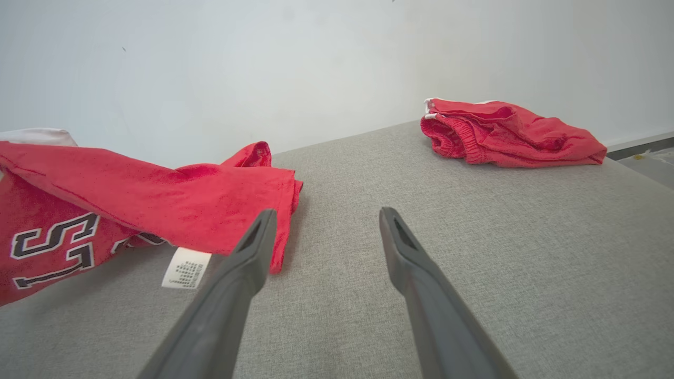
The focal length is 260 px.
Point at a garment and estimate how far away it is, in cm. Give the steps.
Position in the image: (495, 133)
Endpoints: (510, 167), (516, 105)
Apparent size = √((516 − 510)² + (167 − 105)²) = 62 px
Physical size ≈ 6.2 cm
Depth = focal length × physical size ÷ apparent size = 260 × 6.2 ÷ 62 = 26.0 cm
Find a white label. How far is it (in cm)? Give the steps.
Position in the image: (188, 265)
Endpoints: (178, 288), (193, 250)
Apparent size = √((193 − 178)² + (288 − 250)²) = 41 px
Physical size ≈ 3.1 cm
Depth = focal length × physical size ÷ apparent size = 260 × 3.1 ÷ 41 = 19.7 cm
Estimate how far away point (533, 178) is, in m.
0.263
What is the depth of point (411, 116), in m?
0.642
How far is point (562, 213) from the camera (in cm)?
22.1
